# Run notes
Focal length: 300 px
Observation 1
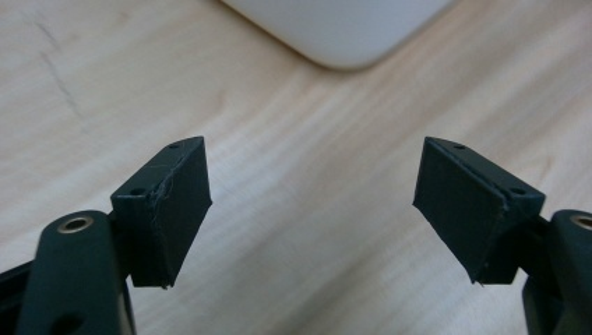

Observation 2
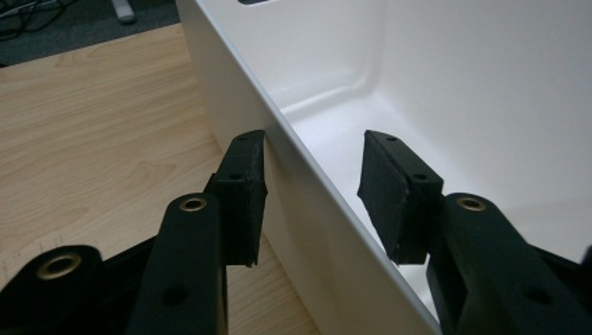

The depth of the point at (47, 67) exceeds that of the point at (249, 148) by 188 millimetres.
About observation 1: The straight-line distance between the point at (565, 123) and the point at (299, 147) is 145 millimetres.
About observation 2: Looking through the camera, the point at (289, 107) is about 281 millimetres away.
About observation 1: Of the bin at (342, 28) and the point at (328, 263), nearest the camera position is the point at (328, 263).
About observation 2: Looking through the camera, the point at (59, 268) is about 60 millimetres away.
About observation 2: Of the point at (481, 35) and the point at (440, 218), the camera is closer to the point at (440, 218).
